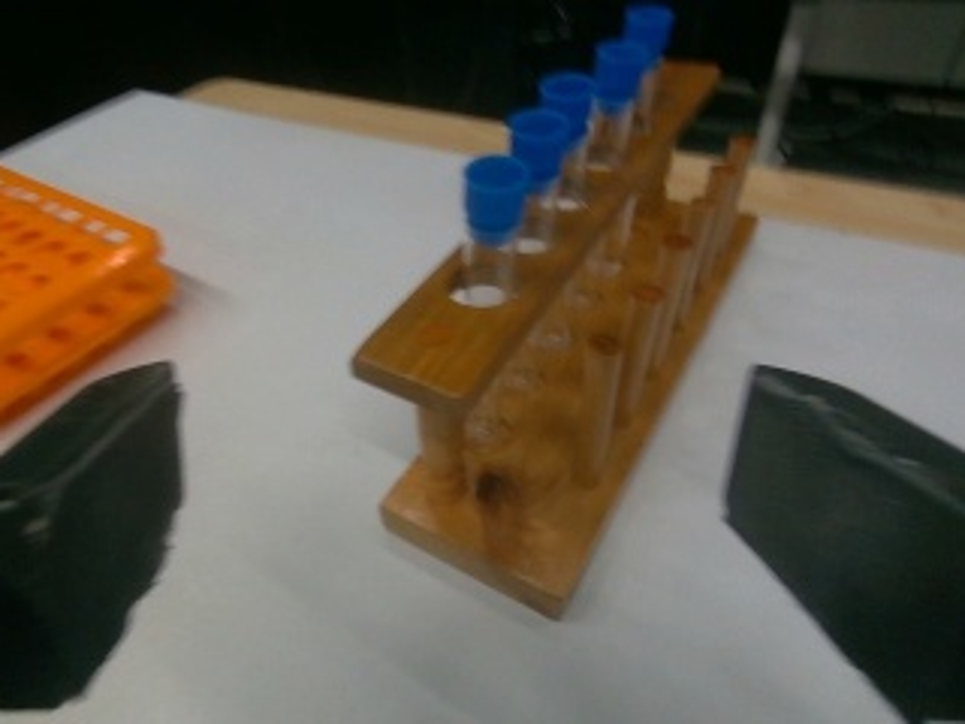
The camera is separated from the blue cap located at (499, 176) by 168 millimetres.
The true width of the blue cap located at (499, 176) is 14 millimetres.
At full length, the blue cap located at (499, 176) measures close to 22 millimetres.
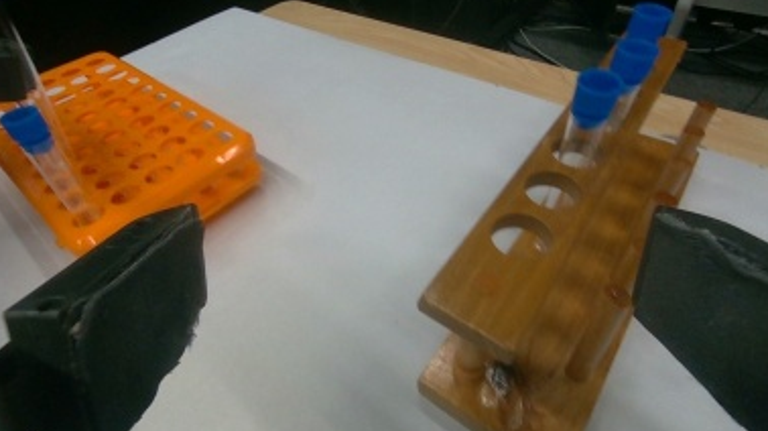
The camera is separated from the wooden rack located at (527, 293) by 148 millimetres.
